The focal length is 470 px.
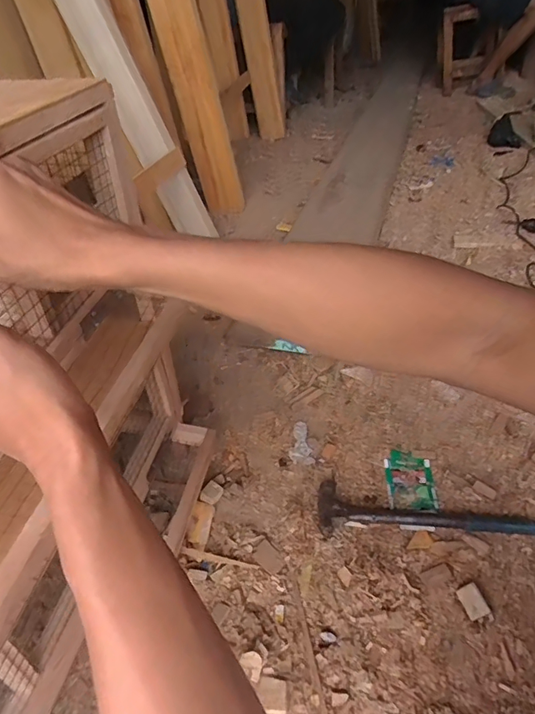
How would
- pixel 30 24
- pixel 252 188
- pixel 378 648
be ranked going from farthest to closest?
pixel 252 188, pixel 30 24, pixel 378 648

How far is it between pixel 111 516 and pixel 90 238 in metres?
0.157

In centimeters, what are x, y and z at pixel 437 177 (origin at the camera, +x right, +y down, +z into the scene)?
(69.2, -73.2, 186.7)

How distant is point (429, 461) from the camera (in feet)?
2.802

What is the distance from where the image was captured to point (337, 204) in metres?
1.717

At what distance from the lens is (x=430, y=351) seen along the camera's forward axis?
0.897 ft

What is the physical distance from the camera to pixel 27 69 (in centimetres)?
141.5

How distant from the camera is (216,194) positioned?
174.7 centimetres

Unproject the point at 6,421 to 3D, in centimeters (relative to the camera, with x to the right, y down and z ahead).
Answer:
(-13.0, 3.2, 24.0)

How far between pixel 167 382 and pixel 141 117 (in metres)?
0.889

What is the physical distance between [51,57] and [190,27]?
1.408 feet

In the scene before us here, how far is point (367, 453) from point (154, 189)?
3.387ft

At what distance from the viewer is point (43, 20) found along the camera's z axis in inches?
52.57

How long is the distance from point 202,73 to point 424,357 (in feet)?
4.987

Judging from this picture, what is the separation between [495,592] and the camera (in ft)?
2.246

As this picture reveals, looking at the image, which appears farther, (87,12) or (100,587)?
(87,12)

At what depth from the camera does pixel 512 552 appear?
28.63 inches

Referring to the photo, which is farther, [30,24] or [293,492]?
[30,24]

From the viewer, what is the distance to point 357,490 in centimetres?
83.1

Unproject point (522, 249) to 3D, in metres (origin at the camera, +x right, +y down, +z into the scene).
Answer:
(0.754, -0.317, 1.357)

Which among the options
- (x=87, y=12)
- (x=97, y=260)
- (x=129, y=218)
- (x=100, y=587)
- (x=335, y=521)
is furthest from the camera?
(x=87, y=12)

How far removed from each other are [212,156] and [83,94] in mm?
1240

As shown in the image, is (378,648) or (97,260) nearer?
(97,260)
